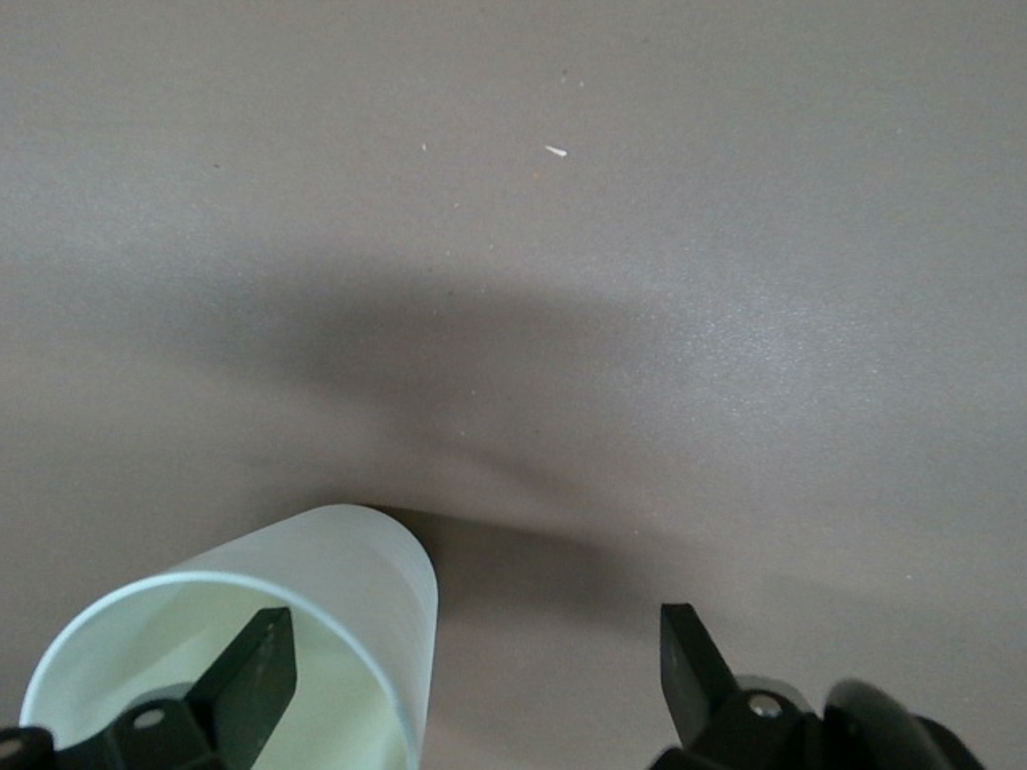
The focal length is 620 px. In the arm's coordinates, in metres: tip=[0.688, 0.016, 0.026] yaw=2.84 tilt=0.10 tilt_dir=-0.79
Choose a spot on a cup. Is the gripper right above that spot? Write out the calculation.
Cup: at (355, 578)
Spot straight below the gripper: (489, 574)
Gap right in the image ≈ -0.022 m
Gap up in the image ≈ 0.020 m
Image right, in the arm's axes = (cos(yaw), sin(yaw)) = (cos(2.84), sin(2.84)) = (-0.955, 0.297)
Image up, in the arm's axes = (-sin(yaw), cos(yaw)) = (-0.297, -0.955)
Move = gap right × image right + gap up × image up = -0.022 × (-0.955, 0.297) + 0.020 × (-0.297, -0.955) = (0.015, -0.026) m
Goal = tip + move = (0.688, 0.016) + (0.015, -0.026) = (0.703, -0.010) m
Length of the move = √(0.015² + (-0.026)²) = 0.030 m
Lined up (within 0.02 m)? 0.030 ≥ 0.02, so no
